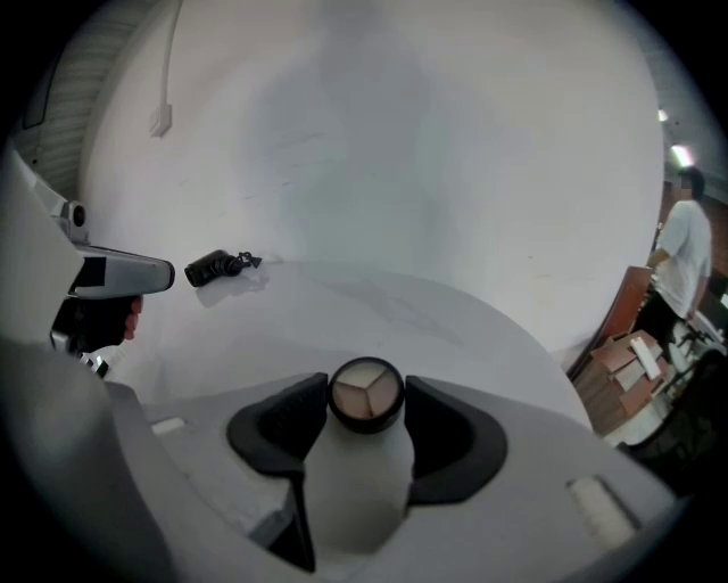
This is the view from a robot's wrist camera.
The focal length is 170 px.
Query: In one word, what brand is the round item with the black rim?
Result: Unknown
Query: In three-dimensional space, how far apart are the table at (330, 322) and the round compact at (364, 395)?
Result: 4.5 inches.
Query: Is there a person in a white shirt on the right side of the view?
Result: Yes, a person in a white shirt is standing on the right.
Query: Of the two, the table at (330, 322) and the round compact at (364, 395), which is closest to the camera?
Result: The round compact.
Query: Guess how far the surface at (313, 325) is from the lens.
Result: 7.8 inches.
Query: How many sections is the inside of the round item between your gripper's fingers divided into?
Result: Three sections
